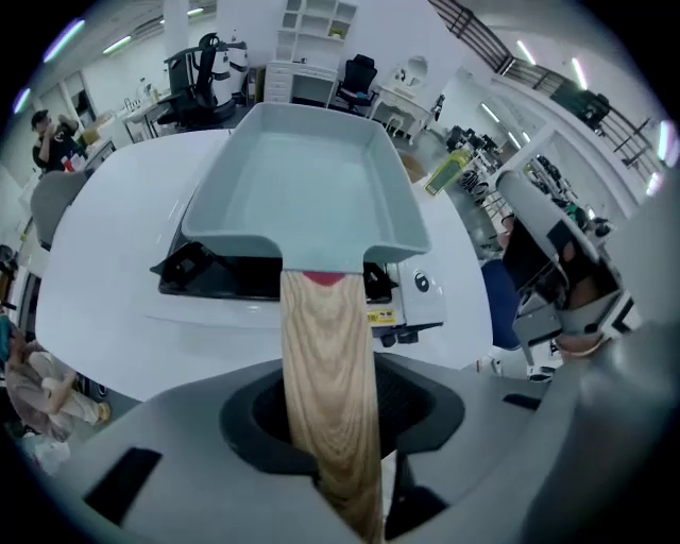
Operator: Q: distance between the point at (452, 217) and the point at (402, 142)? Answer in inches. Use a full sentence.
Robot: The distance separating the point at (452, 217) and the point at (402, 142) is roughly 120.6 in.
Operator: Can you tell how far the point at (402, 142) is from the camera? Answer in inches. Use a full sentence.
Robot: From where the picture was taken, the point at (402, 142) is about 91.9 in away.
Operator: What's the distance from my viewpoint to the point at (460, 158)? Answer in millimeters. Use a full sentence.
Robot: From the lens, the point at (460, 158) is about 294 mm away.
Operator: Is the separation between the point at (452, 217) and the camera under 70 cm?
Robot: Yes.
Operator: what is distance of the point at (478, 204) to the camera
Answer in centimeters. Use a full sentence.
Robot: The distance between the lens and the point at (478, 204) is 261.5 cm.
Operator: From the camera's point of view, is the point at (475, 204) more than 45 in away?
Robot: Yes.
